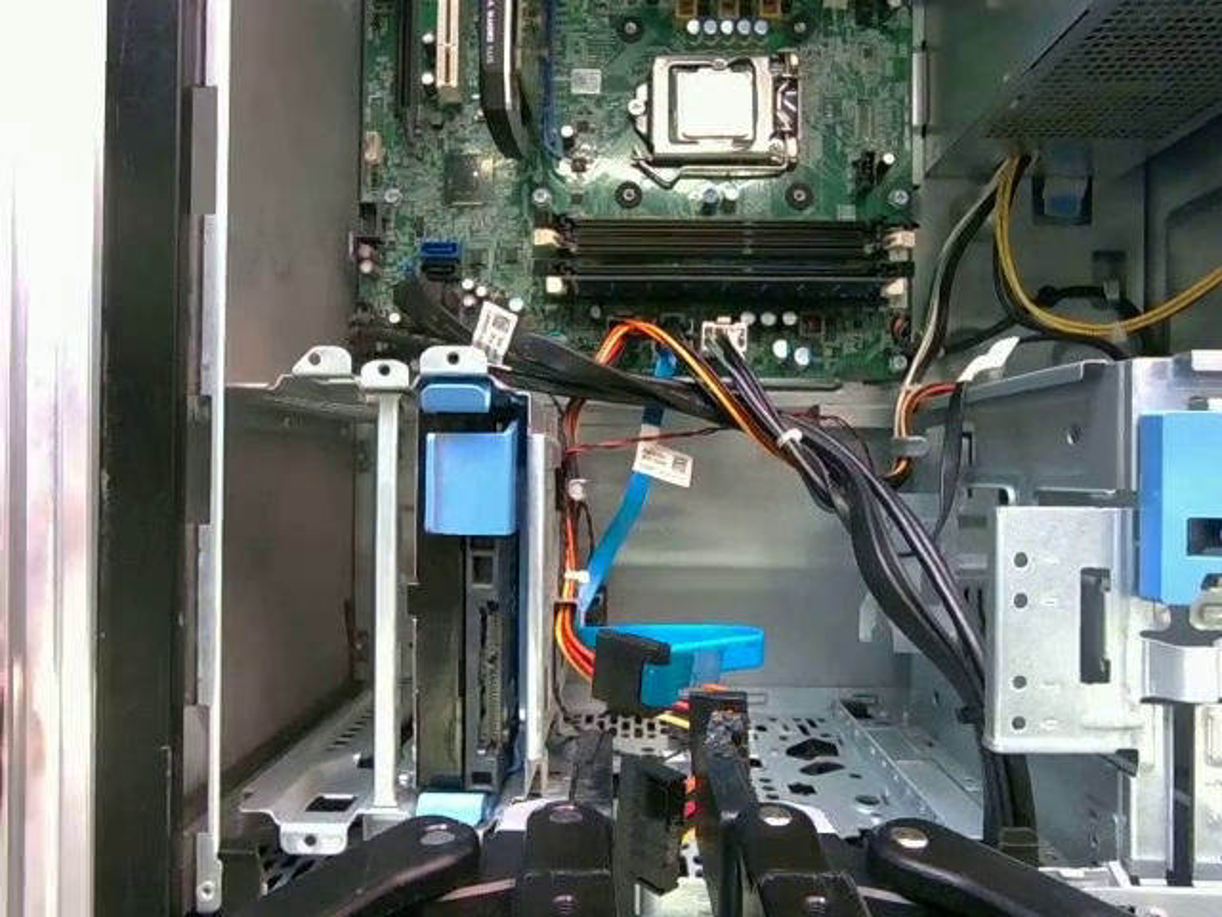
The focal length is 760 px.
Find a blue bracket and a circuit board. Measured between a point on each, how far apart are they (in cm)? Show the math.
Blue bracket: pixel (1177, 440), depth ≈ 17.5 cm
Circuit board: pixel (787, 85), depth ≈ 32.8 cm
Gap across the image ≈ 17.0 cm
Depth gap = 32.8 - 17.5 = 15.3 cm
Straight-line distance = sqrt(gap across the image^2 + depth gap^2) = sqrt(17.0^2 + 15.3^2) = 22.9 cm
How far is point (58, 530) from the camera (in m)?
0.357
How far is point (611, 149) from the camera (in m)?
0.332
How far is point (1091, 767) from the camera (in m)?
0.198
